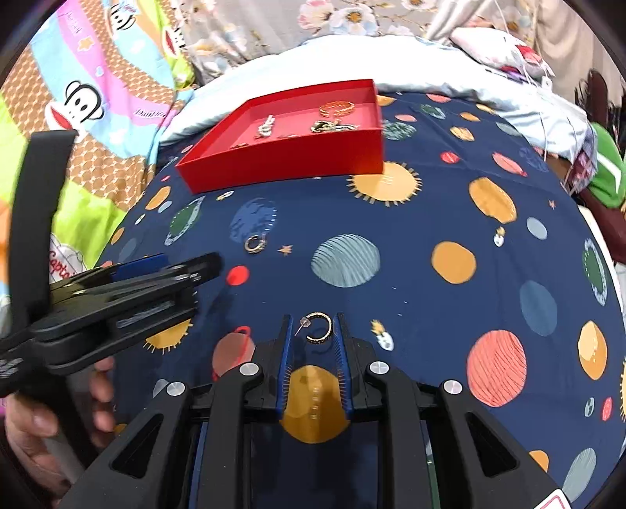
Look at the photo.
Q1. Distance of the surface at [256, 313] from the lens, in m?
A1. 0.166 m

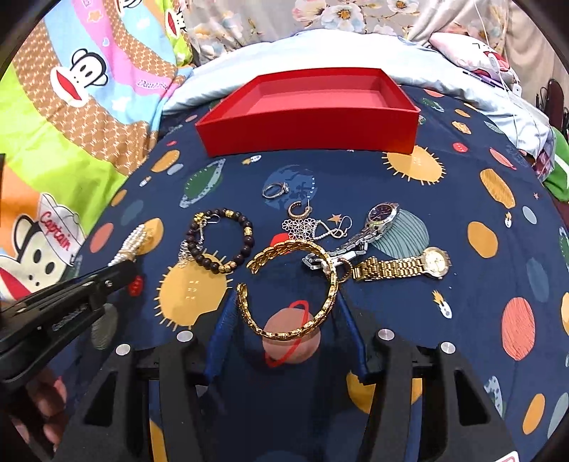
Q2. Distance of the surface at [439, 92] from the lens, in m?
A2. 0.309 m

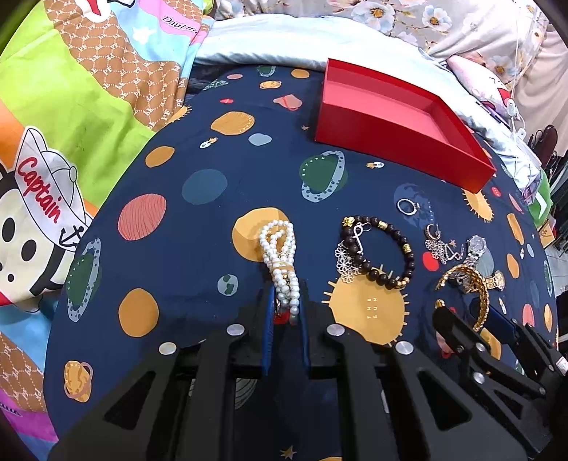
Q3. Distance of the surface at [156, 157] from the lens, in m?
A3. 0.200 m

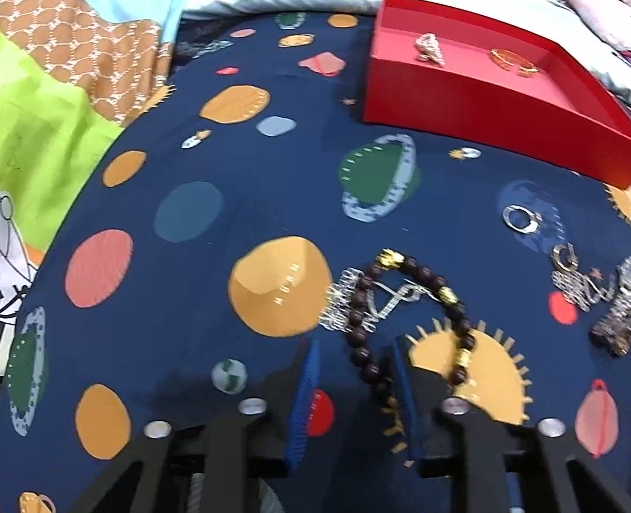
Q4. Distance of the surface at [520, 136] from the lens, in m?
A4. 0.175 m

